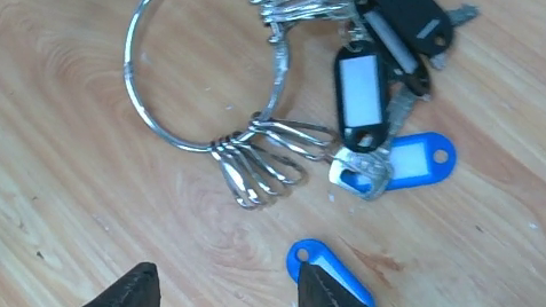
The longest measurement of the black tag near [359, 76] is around 4.8 centimeters.
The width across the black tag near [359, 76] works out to 2.1 centimeters.
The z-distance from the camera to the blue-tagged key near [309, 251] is 22.7 centimeters.
